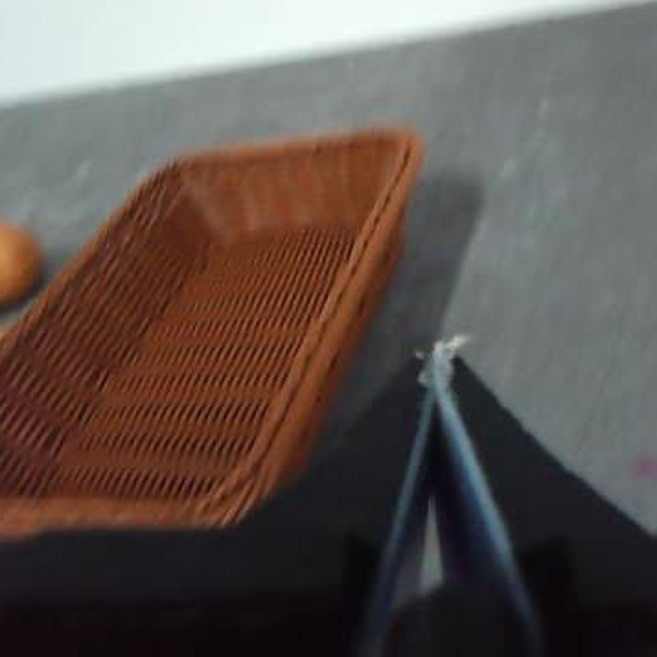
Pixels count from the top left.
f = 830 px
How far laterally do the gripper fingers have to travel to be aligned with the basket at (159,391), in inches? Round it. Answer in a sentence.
The left/right gap between the gripper fingers and the basket measures 6 inches left.

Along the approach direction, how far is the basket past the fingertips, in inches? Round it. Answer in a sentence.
For the fingertips to be even with the basket, the arm must advance 10 inches.

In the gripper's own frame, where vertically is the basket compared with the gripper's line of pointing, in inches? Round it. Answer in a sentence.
The vertical component of the basket's offset from the gripper axis, in the wrist image, is 7 inches down.

